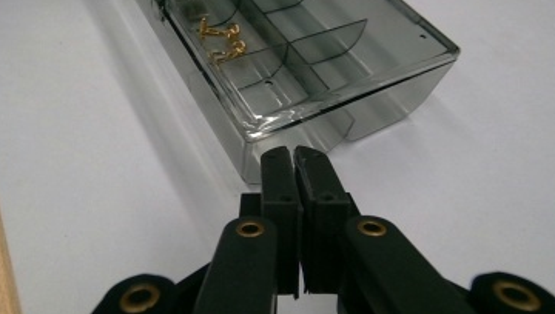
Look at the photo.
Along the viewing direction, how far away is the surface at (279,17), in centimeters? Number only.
23.8
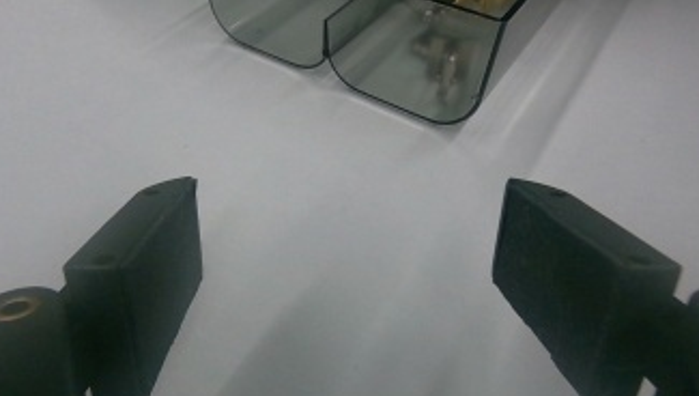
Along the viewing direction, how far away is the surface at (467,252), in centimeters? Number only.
13.8
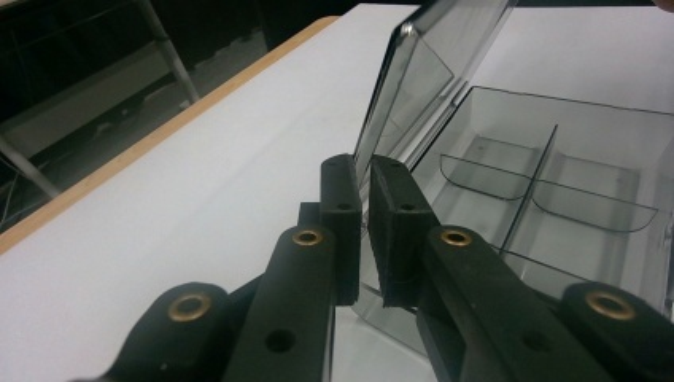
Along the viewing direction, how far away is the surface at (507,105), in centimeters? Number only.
24.7
